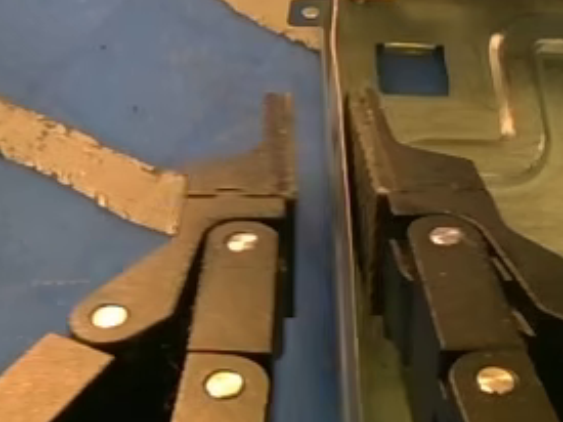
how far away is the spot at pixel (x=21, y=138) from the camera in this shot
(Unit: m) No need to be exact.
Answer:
Around 0.18m.
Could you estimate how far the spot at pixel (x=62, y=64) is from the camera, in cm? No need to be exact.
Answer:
Close to 19cm.
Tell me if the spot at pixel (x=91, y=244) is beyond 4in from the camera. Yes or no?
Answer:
yes
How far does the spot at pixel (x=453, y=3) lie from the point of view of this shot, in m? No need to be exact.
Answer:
Somewhere near 0.18m.
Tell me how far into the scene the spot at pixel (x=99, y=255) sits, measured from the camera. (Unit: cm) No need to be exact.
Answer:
I'd say 17cm.
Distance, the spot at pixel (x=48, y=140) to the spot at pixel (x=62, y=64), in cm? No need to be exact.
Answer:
It comes to 2cm.
